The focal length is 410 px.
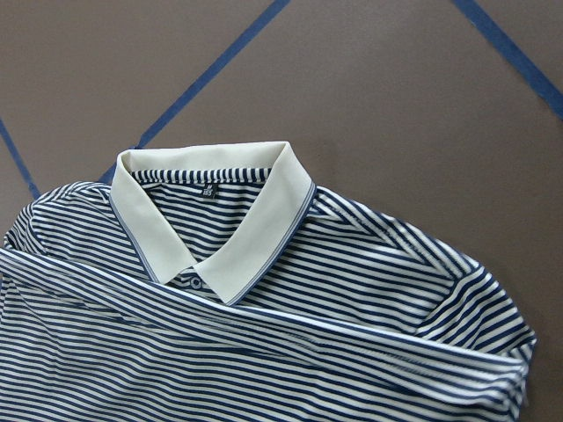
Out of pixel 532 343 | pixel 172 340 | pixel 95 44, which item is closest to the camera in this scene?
pixel 532 343

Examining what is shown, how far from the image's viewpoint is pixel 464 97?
26.5 centimetres

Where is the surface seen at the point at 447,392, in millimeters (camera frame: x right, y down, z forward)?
(98, 108, 240)

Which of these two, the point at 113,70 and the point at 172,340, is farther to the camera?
the point at 113,70

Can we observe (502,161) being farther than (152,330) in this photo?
No

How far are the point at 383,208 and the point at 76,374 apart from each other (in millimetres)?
301

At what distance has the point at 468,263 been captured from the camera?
0.250 m

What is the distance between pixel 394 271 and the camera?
0.267 meters

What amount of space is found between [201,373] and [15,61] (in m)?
0.379

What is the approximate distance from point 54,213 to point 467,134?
35.2 centimetres

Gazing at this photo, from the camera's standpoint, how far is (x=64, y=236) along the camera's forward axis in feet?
1.219

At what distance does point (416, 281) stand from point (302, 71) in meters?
0.173

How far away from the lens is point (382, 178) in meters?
0.284

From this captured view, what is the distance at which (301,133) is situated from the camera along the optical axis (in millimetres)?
307

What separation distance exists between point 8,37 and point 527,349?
21.74 inches

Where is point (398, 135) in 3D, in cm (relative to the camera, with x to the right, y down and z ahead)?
(7.9, -5.1, 28.0)

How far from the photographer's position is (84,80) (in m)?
0.392

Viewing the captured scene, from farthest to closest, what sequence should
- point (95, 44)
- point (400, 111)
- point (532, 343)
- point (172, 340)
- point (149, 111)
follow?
1. point (95, 44)
2. point (149, 111)
3. point (172, 340)
4. point (400, 111)
5. point (532, 343)

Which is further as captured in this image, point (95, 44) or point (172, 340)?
point (95, 44)

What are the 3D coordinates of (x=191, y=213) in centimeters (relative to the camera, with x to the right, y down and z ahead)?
(-7.2, 0.3, 32.1)

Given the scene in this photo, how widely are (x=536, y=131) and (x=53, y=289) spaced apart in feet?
1.279

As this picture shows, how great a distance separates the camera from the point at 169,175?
0.325 meters

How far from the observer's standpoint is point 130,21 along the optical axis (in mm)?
372
